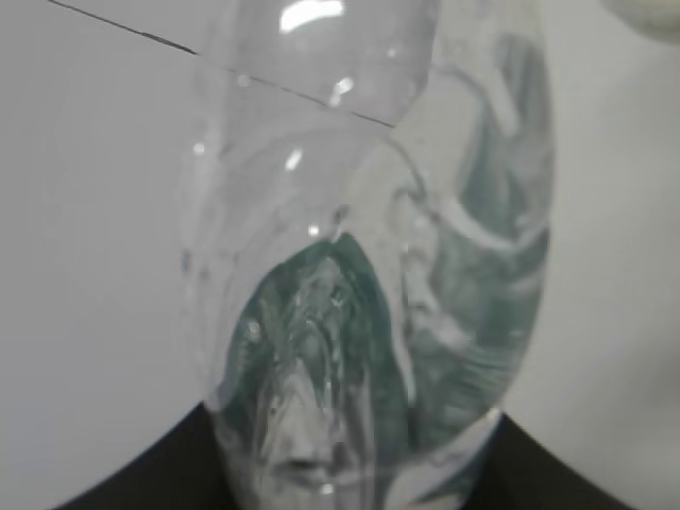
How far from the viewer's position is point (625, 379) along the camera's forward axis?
8.59 inches

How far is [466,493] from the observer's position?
82 mm

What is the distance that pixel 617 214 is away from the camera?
0.259 m

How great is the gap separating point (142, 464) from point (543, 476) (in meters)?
0.056

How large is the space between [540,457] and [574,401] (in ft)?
0.585

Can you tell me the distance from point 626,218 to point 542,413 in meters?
0.102

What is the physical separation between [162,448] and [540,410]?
0.216 metres

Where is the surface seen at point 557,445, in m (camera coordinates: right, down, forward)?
(0.094, 0.091, 0.232)

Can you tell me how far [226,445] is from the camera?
0.080 m

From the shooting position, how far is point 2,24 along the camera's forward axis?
35.9 centimetres

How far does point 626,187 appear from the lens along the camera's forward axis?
0.852 ft

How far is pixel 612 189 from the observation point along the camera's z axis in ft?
0.880

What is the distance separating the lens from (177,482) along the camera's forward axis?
0.226 ft

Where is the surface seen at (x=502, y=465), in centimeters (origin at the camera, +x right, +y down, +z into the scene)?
(2.3, 3.2, 7.5)

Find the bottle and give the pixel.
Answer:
[373,266]
